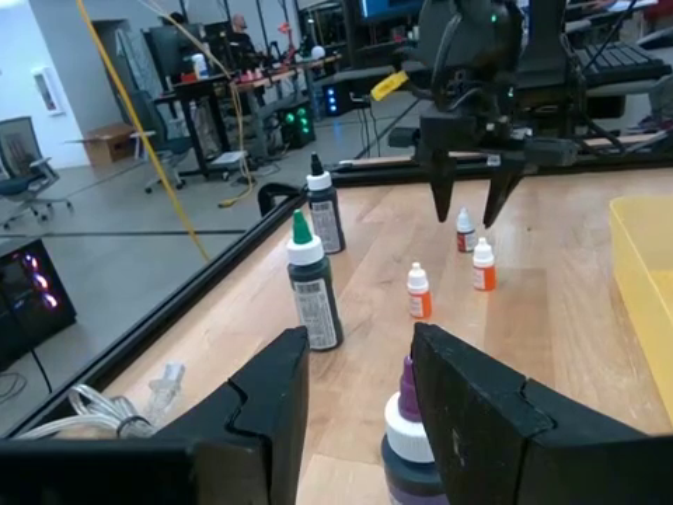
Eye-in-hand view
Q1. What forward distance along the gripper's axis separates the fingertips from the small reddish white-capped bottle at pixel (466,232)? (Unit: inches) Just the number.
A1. 15.0

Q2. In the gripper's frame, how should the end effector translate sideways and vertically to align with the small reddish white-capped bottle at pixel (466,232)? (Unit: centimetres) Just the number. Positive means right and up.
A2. [15.5, -8.9]

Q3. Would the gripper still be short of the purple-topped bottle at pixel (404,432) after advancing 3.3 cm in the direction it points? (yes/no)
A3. Yes.

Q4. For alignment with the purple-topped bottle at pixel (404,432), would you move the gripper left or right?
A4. right

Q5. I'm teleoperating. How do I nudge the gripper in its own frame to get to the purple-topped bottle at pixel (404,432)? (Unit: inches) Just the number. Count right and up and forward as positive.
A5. [1.2, -3.7, 2.9]

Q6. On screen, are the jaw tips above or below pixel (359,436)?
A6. Above.

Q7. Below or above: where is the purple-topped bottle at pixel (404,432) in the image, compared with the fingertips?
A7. Below.

